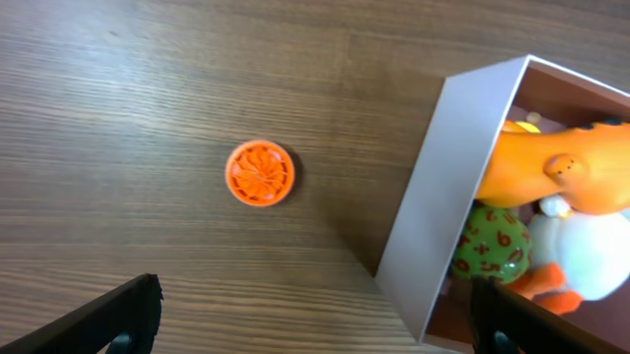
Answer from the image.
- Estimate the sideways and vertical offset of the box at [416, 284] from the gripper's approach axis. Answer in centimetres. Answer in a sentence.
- To line the gripper up with the box at [416, 284] in its own frame, it should move 7.0 cm right and 9.1 cm down.
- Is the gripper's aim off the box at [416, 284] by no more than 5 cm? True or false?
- False
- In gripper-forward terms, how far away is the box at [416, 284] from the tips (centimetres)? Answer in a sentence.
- The remaining forward travel before the fingers are even with the box at [416, 284] is 9.5 cm.
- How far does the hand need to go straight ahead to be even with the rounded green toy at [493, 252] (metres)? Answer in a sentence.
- Along the tool axis, the rounded green toy at [493, 252] sits beyond the tool tip by 0.114 m.
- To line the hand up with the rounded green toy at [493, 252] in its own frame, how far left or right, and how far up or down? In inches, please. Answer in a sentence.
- To line the gripper up with the rounded green toy at [493, 252] in its own frame, it should move 5.1 in right and 3.1 in down.
